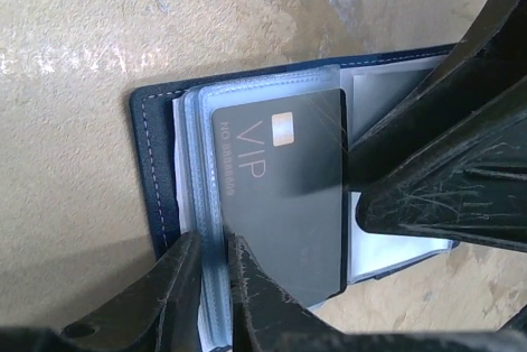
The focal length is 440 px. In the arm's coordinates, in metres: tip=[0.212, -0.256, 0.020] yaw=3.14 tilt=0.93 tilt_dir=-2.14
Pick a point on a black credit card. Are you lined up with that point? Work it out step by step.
Black credit card: at (280, 148)
Where the gripper would land if lowered straight down: (212, 243)
Offset right in the image ≈ 0.022 m
Offset up in the image ≈ 0.032 m
Image right, in the arm's axes = (cos(yaw), sin(yaw)) = (cos(3.14), sin(3.14)) = (-1.000, 0.002)
Image up, in the arm's axes = (-sin(yaw), cos(yaw)) = (-0.002, -1.000)
Move = offset right × image right + offset up × image up = 0.022 × (-1.000, 0.002) + 0.032 × (-0.002, -1.000) = (-0.022, -0.032) m
Target = tip + move = (0.212, -0.256) + (-0.022, -0.032) = (0.190, -0.288) m
Length of the move = √((-0.022)² + (-0.032)²) = 0.039 m
Lined up (within 0.02 m)? 0.039 ≥ 0.02, so no
